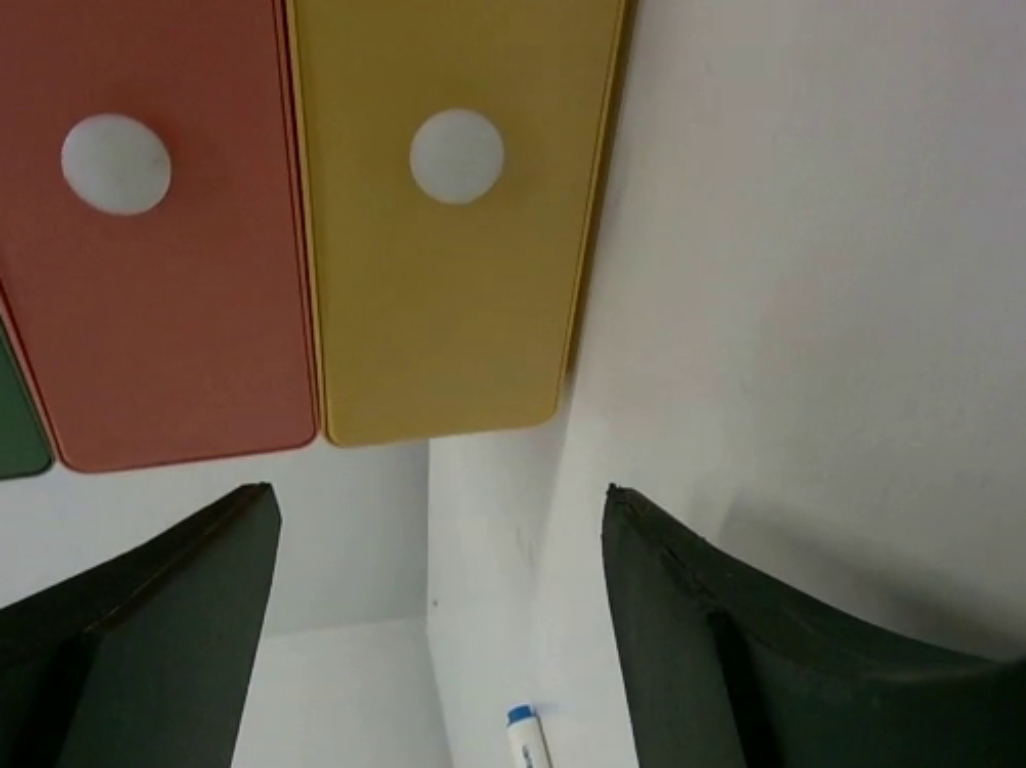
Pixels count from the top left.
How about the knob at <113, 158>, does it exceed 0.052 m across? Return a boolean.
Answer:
False
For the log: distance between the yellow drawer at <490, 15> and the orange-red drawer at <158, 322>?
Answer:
Looks like 10.6 cm.
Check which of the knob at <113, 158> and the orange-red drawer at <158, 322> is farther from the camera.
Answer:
Probably the orange-red drawer.
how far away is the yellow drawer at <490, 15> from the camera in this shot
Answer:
The camera is 16.5 cm from the yellow drawer at <490, 15>.
